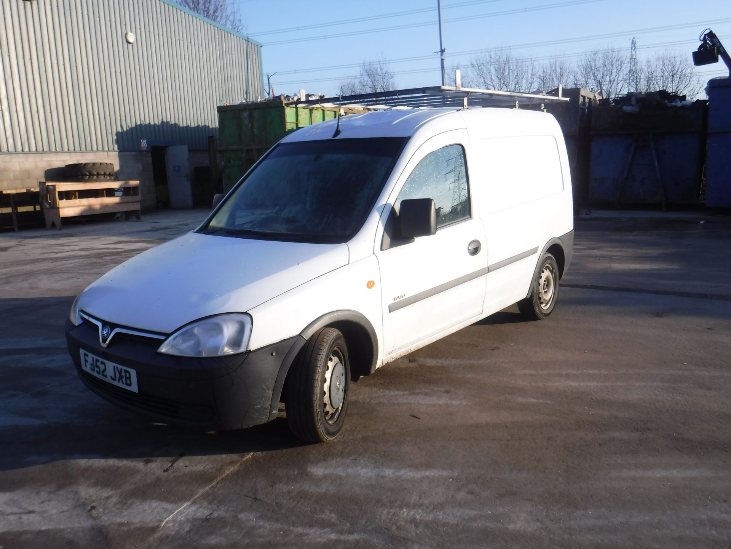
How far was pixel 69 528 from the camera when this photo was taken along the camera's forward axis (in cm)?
298

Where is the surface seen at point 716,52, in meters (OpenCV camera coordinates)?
(8.44, -5.33, 15.66)

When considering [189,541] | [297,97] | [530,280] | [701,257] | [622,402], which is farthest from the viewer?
[297,97]

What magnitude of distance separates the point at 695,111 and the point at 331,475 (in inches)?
580

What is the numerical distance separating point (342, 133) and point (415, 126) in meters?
0.57

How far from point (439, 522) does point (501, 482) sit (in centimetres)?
50

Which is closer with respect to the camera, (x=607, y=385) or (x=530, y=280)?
(x=607, y=385)

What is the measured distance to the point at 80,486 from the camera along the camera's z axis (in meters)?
3.36

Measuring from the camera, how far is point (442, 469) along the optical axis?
3439 mm

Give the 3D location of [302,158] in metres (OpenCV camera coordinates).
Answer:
(-0.46, -0.84, 4.73)

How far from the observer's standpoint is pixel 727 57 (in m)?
15.4

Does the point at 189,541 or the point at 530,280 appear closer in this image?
the point at 189,541

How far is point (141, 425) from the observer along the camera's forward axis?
4.06m

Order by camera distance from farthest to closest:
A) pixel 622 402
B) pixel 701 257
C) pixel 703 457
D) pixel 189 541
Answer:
pixel 701 257 → pixel 622 402 → pixel 703 457 → pixel 189 541

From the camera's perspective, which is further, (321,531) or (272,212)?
(272,212)

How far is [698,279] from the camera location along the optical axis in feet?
26.2

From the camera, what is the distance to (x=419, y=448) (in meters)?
3.69

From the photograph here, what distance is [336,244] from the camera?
3844 mm

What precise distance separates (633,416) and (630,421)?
89 mm

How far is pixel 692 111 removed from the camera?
15000mm

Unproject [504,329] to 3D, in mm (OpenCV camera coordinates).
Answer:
(1284, 504, 6016)

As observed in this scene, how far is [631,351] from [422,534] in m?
3.16

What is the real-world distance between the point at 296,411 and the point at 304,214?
1340 mm
